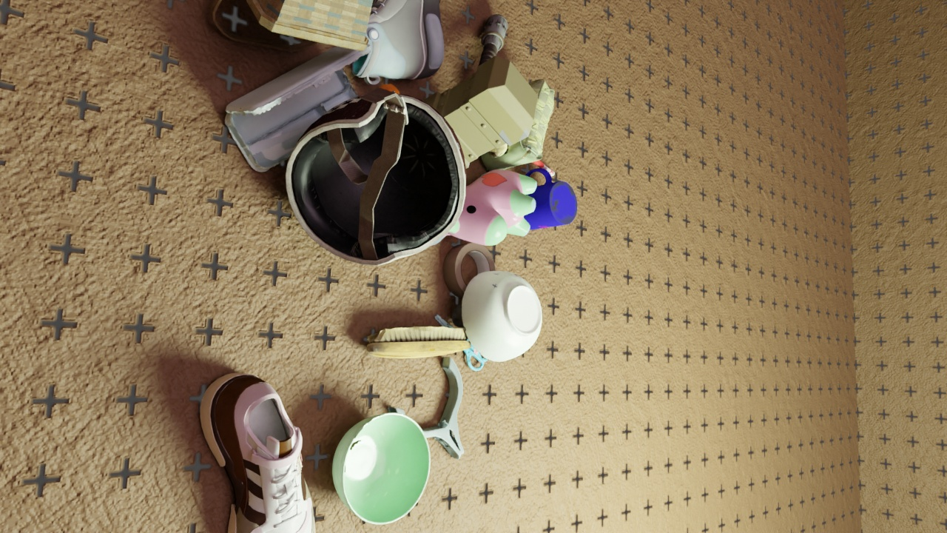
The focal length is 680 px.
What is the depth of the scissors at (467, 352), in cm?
114.1
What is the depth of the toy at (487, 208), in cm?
113.1
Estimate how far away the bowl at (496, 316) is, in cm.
111.8
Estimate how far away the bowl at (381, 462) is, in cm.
96.5
